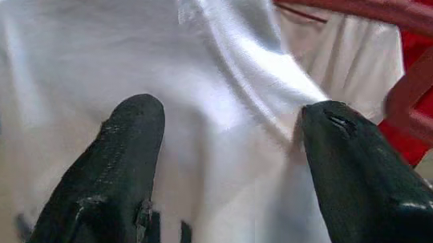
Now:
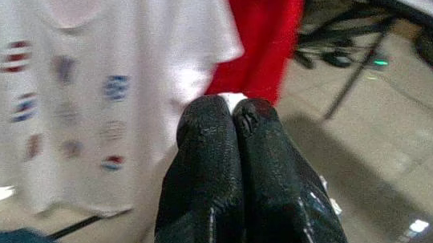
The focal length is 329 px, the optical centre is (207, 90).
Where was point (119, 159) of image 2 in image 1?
hidden
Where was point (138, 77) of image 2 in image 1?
hidden
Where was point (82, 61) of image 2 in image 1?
hidden
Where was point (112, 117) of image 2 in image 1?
hidden
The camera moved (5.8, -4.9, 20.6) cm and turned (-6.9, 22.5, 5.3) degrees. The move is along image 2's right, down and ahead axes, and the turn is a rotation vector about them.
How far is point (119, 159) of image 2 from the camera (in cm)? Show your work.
In image 1: hidden, so can't triangulate
Depth ≈ 56.7 cm
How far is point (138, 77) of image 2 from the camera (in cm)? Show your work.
In image 1: hidden, so can't triangulate
Depth ≈ 45.2 cm
